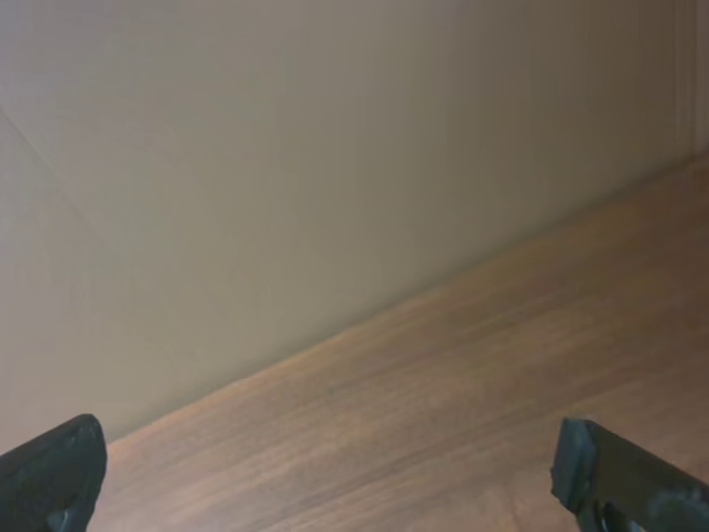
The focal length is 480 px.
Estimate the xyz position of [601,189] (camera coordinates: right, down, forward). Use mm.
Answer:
(338, -104, 665)

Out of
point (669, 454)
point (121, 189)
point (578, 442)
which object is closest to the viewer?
point (578, 442)

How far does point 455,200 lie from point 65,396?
0.590m

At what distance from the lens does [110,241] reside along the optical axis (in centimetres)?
54.7

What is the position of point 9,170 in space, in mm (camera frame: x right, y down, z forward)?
(-362, -100, 484)

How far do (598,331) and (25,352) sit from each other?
2.235ft

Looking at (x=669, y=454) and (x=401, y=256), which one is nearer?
(x=669, y=454)

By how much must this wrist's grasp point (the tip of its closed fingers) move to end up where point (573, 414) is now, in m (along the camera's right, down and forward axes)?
(0.207, 0.103, 0.356)

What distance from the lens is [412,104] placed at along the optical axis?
0.549 m

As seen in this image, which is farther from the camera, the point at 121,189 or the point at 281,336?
the point at 281,336

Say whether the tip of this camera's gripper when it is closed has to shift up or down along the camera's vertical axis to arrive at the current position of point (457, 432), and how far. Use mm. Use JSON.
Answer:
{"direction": "down", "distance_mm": 132}

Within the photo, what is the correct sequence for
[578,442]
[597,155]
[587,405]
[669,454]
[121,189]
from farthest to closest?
1. [597,155]
2. [121,189]
3. [587,405]
4. [669,454]
5. [578,442]

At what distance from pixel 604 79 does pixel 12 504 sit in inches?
26.69

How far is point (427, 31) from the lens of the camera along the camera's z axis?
0.513 metres

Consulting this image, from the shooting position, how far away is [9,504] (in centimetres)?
6.5

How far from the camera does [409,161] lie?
58.2 centimetres

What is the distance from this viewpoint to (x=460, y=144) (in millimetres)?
586

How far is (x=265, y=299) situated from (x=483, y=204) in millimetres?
314

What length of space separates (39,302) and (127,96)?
27.8 cm

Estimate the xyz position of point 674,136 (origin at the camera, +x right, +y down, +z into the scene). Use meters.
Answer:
(0.425, -0.172, 0.648)

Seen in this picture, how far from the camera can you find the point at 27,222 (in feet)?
1.687

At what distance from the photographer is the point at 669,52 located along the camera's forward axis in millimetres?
585

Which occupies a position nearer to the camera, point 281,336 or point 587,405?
point 587,405

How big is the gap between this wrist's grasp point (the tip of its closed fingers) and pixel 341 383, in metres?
0.510

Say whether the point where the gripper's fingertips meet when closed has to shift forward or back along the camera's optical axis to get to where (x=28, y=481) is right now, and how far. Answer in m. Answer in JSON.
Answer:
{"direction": "back", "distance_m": 0.026}

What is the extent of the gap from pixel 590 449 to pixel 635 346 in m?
0.459

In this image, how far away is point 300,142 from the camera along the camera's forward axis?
1.775 ft
